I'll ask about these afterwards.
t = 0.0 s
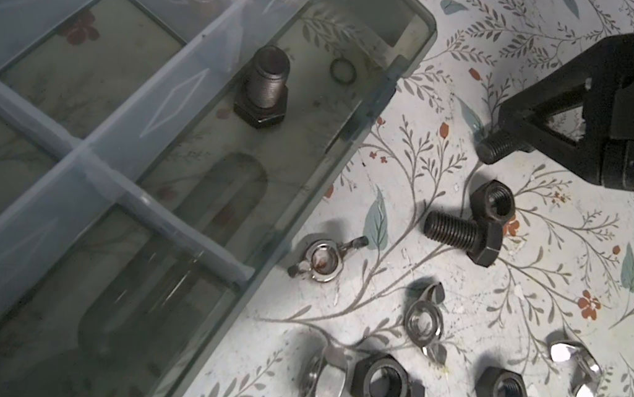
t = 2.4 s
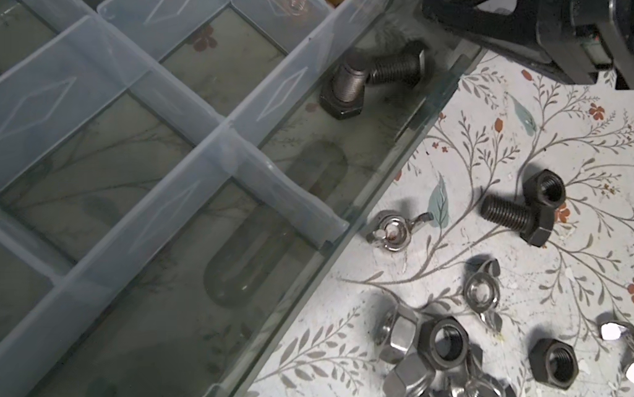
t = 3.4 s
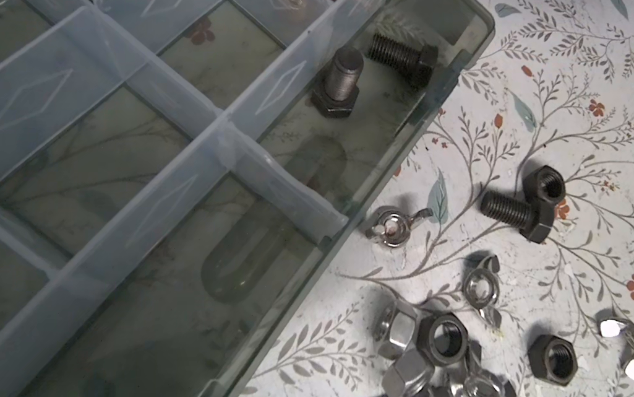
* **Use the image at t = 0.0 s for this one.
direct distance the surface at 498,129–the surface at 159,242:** 8 in.
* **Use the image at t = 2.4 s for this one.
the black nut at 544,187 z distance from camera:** 10 in.
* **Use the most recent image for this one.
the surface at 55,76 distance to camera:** 7 in.
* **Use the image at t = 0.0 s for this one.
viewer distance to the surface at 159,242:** 8 in.
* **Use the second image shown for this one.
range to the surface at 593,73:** 6 in.
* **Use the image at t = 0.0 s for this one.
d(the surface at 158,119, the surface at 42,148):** 2 in.
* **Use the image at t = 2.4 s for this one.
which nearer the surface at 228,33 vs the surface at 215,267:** The surface at 215,267.
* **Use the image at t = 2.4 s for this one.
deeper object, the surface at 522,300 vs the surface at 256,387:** The surface at 522,300.
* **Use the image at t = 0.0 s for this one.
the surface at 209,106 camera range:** 8 in.
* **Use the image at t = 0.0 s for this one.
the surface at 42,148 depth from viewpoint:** 7 in.
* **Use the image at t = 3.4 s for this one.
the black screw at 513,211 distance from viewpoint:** 9 in.
